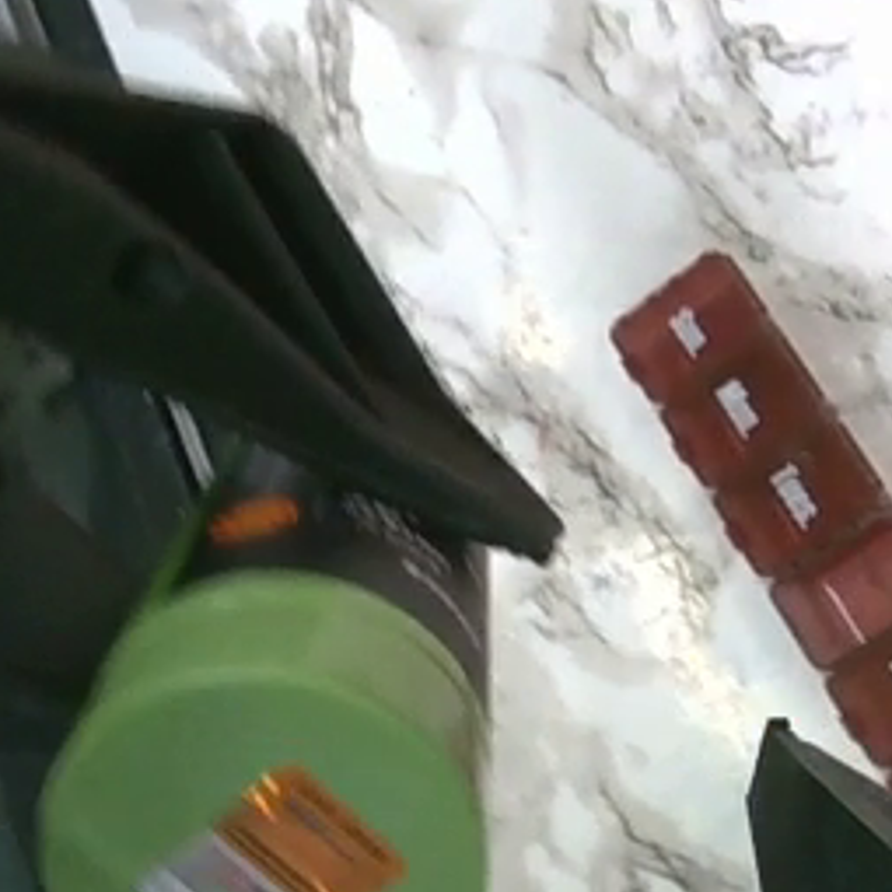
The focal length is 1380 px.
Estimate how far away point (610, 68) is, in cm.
41.8
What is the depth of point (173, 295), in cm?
16.0
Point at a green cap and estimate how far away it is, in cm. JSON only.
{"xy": [271, 806], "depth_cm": 14.5}
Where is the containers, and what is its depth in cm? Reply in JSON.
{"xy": [855, 596], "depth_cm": 34.8}
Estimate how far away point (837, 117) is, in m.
0.382
